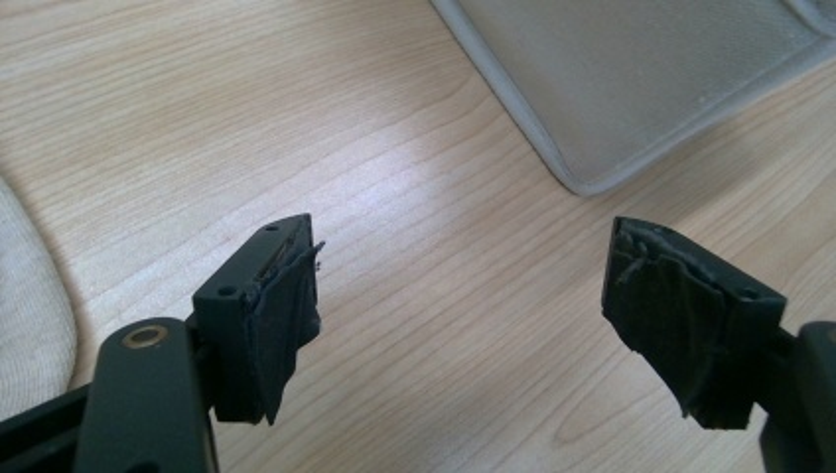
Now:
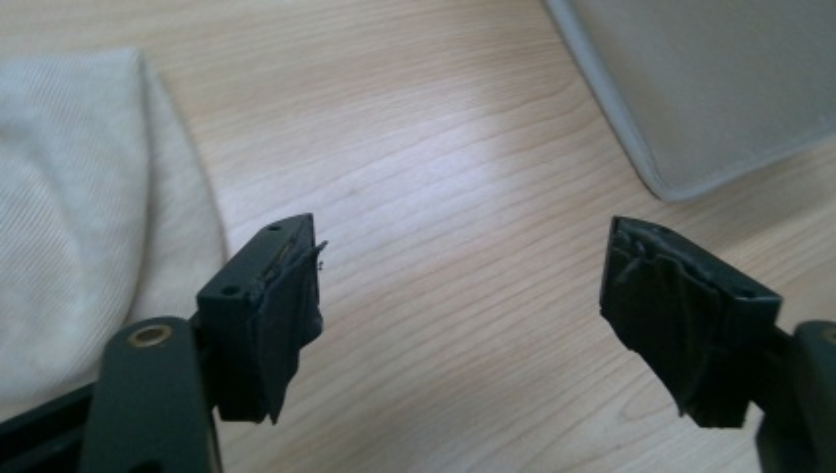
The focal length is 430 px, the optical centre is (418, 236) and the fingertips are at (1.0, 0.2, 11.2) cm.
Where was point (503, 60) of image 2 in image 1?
[389, 66]
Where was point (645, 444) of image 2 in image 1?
[581, 469]
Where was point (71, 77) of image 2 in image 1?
out of view
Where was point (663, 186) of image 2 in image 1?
[575, 181]
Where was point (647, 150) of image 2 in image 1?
[553, 145]
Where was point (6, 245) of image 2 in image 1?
out of view
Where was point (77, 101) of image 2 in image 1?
out of view
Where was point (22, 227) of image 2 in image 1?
out of view
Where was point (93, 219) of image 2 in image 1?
out of view
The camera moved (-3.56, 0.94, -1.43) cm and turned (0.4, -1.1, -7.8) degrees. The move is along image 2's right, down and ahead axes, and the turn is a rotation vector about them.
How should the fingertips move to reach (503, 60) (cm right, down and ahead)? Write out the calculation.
In image 1: (389, 66)
Lens distortion: small
Corrected for the turn = (389, 66) rotated by (-0.4, 1.1, 7.8) degrees = (420, 68)
Shift in x = 420 − 503 = -83 px
Pixels from centre = 420 − 418 = 2 px
Depth = (focal length × move right − pixels from centre × move ahead) ÷ shift = (430 × (-3.56) − 2 × (-1.43)) ÷ (-83) = (-1530.8 − (-2.86)) ÷ (-83) = -1527.94 ÷ (-83) = 18.4 cm
Right of the camera = (x − centre x) × depth ÷ focal length = (503 − 418) × 18.4 ÷ 430 = 3.6 cm
Down from the camera = (y − centre y) × depth ÷ focal length = (60 − 236) × 18.4 ÷ 430 = -7.5 cm
From the fingertips = (right, down, depth) − fingertips = (3.6, -7.5, 18.4) − (1.0, 0.2, 11.2) = (2.6, -7.7, 7.2) cm
Between the fingers? no
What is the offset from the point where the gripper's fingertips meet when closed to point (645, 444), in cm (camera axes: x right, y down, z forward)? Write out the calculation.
In image 1: (581, 469)
Lens distortion: small
Corrected for the turn = (581, 469) rotated by (-0.4, 1.1, 7.8) degrees = (557, 495)
Shift in x = 557 − 645 = -88 px
Pixels from centre = 557 − 418 = 139 px
Depth = (focal length × move right − pixels from centre × move ahead) ÷ shift = (430 × (-3.56) − 139 × (-1.43)) ÷ (-88) = (-1530.8 − (-198.77)) ÷ (-88) = -1332.03 ÷ (-88) = 15.1 cm
Right of the camera ≈ 8.1 cm
Down from the camera ≈ 7.4 cm
From the fingertips = (right, down, depth) − fingertips = (8.1, 7.4, 15.1) − (1.0, 0.2, 11.2) = (7.1, 7.2, 3.9) cm
Between the fingers? no
